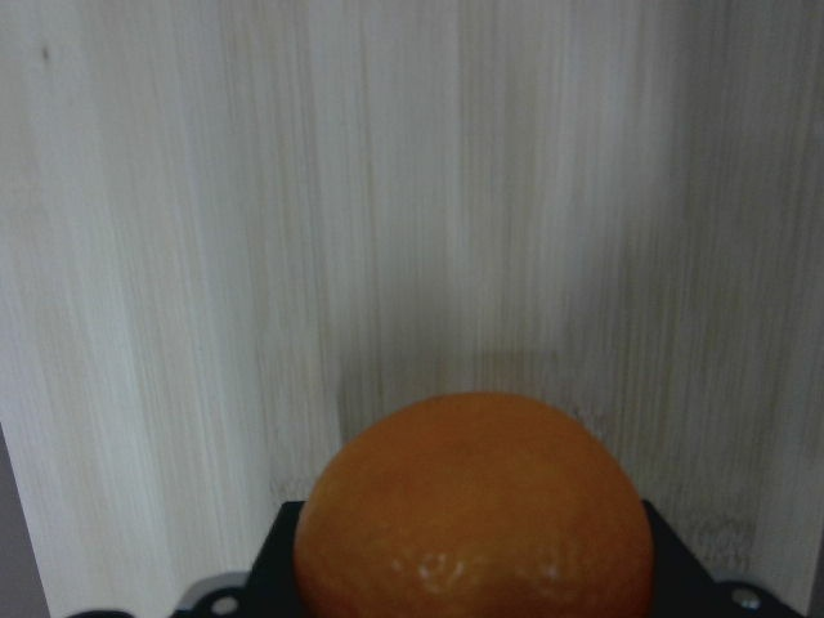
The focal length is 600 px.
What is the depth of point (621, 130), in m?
0.131
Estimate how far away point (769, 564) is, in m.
0.155
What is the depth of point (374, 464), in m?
0.116
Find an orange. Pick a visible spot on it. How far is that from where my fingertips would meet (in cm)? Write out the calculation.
Where the fingertips would meet: at (461, 524), depth ≈ 16.0 cm
Orange: at (477, 505), depth ≈ 10.8 cm
Ahead = object depth - fingertip depth = 10.8 - 16.0 = -5.2 cm
Right of the fingertips ≈ -0.1 cm
Down from the fingertips ≈ -2.3 cm
Straight-line distance = √(ahead² + right² + down²) = √((-5.2)² + (-0.1)² + (-2.3)²) = 5.7 cm
